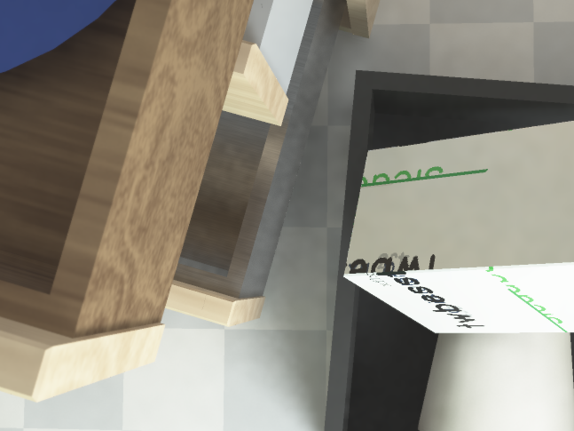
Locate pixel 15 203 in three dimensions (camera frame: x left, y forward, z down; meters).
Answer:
(0.086, 0.322, -0.004)

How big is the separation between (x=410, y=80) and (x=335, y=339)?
130mm

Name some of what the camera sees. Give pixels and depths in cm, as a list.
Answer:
- cup (500, 387): 47.2 cm
- box (515, 232): 38.8 cm

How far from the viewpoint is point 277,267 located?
1.851 ft

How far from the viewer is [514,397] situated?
0.470m

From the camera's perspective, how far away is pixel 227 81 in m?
0.316

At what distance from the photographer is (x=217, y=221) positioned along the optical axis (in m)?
0.556

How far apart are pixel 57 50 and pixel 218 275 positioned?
6.75 inches

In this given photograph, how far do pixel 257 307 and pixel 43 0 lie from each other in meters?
0.255

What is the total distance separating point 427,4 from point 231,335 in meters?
0.215

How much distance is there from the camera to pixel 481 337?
48.0cm

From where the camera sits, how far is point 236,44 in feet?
1.029

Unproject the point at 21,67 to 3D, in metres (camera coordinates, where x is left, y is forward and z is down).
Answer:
(0.085, 0.324, -0.047)

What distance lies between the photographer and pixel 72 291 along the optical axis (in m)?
0.231

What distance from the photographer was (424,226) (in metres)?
0.418
